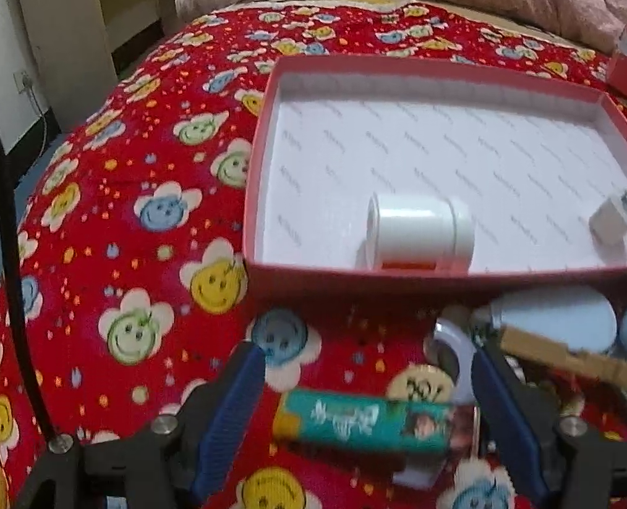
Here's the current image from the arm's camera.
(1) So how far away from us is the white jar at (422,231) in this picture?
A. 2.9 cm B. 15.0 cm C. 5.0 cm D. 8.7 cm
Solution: B
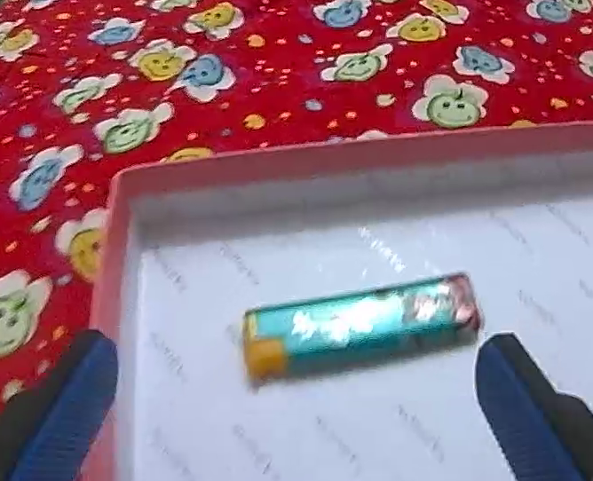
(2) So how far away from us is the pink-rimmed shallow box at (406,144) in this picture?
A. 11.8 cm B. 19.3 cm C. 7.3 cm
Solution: B
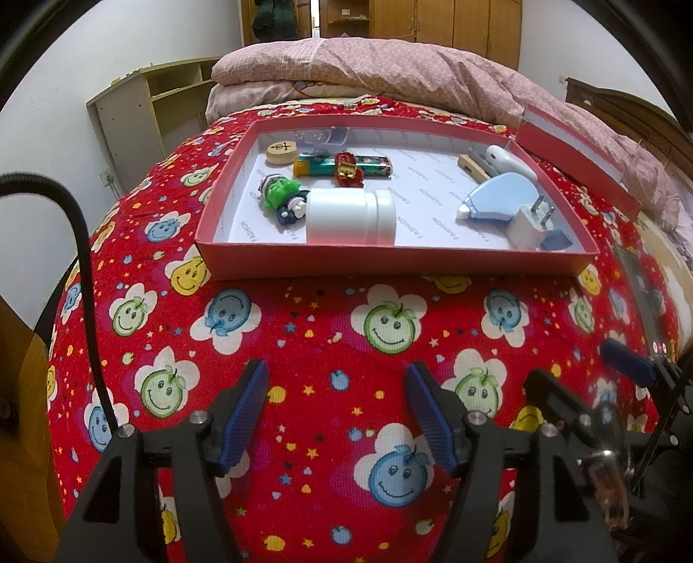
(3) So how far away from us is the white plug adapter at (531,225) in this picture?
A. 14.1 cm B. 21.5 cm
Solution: A
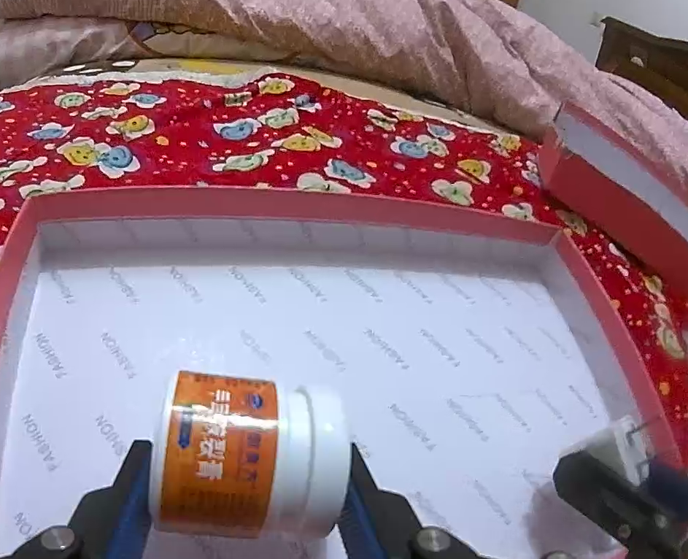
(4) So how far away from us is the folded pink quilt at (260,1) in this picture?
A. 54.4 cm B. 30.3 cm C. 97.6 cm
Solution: A
